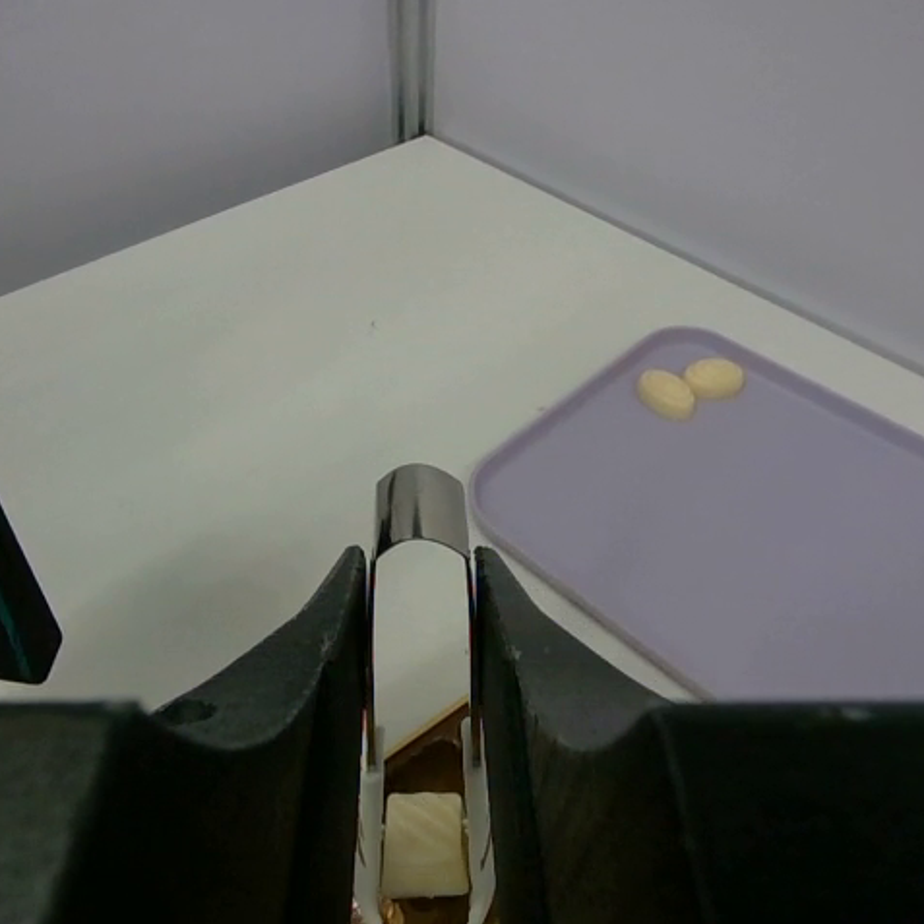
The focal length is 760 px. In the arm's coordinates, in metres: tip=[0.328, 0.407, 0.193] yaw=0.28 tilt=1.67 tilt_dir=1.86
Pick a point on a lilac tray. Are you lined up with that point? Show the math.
Lilac tray: at (779, 543)
Where the gripper would land, going straight down: (410, 877)
Offset right in the image ≈ 0.181 m
Offset up in the image ≈ 0.153 m
Image right, in the arm's axes = (cos(yaw), sin(yaw)) = (cos(0.28), sin(0.28)) = (0.961, 0.276)
Image up, in the arm's axes = (-sin(yaw), cos(yaw)) = (-0.276, 0.961)
Move = offset right · image right + offset up · image up = 0.181 · (0.961, 0.276) + 0.153 · (-0.276, 0.961) = (0.132, 0.197) m
New position = tip + move = (0.328, 0.407) + (0.132, 0.197) = (0.460, 0.604) m
Distance to move = √(0.132² + 0.197²) = 0.237 m
Lined up (within 0.02 m)? 0.237 ≥ 0.02, so no
